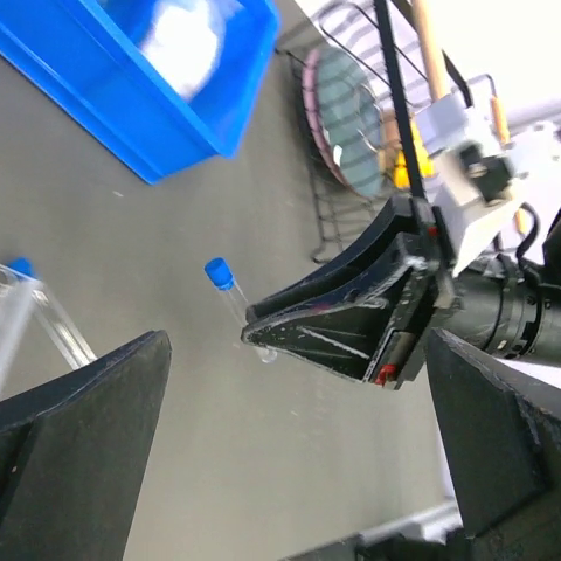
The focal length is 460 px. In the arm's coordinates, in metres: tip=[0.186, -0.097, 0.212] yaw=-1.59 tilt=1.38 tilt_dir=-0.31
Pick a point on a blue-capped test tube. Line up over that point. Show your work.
Blue-capped test tube: pixel (217, 269)
Where the gripper would land: (7, 385)
Gap right in the image ~ 0.052 m
Gap up in the image ~ 0.063 m
Image right, in the arm's axes = (cos(yaw), sin(yaw)) = (cos(-1.59), sin(-1.59)) = (-0.019, -1.000)
Image up, in the arm's axes = (-sin(yaw), cos(yaw)) = (1.000, -0.019)
Move = gap right * image right + gap up * image up = 0.052 * (-0.019, -1.000) + 0.063 * (1.000, -0.019) = (0.062, -0.053) m
Goal = tip + move = (0.186, -0.097) + (0.062, -0.053) = (0.248, -0.150) m
Length of the move = sqrt(0.062**2 + (-0.053)**2) = 0.082 m
Lined up before the move (within 0.02 m)? 0.082 >= 0.02, so no
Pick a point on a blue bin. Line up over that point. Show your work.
Blue bin: pixel (74, 47)
Where the gripper would land: (7, 385)
Gap right in the image ~ -0.028 m, after correcting for the viewing angle (in raw pixels, the point is right of the landing spot)
Gap up in the image ~ 0.195 m
Image right, in the arm's axes = (cos(yaw), sin(yaw)) = (cos(-1.59), sin(-1.59)) = (-0.019, -1.000)
Image up, in the arm's axes = (-sin(yaw), cos(yaw)) = (1.000, -0.019)
Move = gap right * image right + gap up * image up = -0.028 * (-0.019, -1.000) + 0.195 * (1.000, -0.019) = (0.196, 0.024) m
Goal = tip + move = (0.186, -0.097) + (0.196, 0.024) = (0.382, -0.073) m
Length of the move = sqrt(0.196**2 + 0.024**2) = 0.197 m
Lined up before the move (within 0.02 m)? 0.197 >= 0.02, so no
